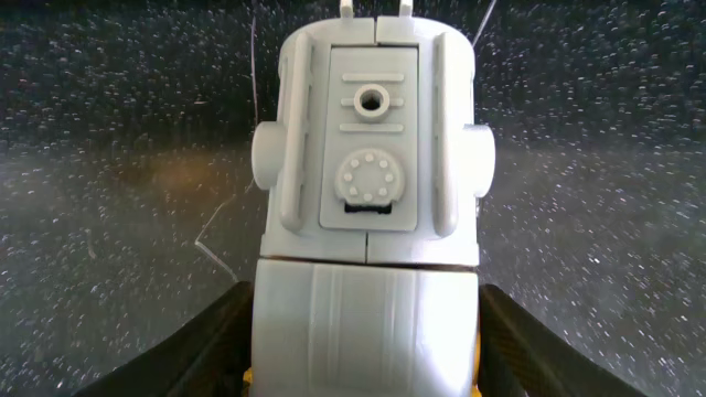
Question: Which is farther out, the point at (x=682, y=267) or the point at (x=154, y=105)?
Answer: That's the point at (x=154, y=105).

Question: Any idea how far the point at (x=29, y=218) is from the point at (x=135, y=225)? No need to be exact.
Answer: Approximately 5 cm.

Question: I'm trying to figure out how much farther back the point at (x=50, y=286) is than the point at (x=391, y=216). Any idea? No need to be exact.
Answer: 7 cm behind.

